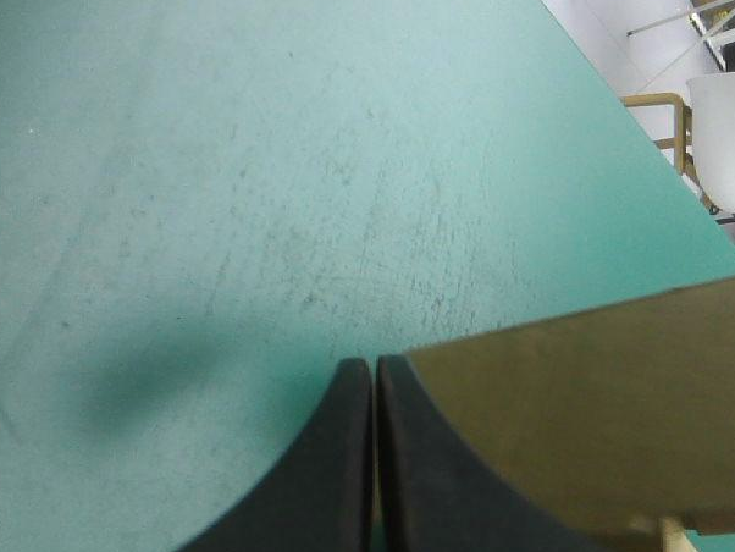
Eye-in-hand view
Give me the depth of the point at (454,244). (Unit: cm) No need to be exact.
44
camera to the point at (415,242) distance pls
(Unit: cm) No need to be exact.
41
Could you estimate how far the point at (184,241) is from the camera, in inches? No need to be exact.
11
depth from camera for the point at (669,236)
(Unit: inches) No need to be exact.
29
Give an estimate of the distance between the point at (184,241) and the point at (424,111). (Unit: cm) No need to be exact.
22
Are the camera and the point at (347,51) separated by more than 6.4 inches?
Yes
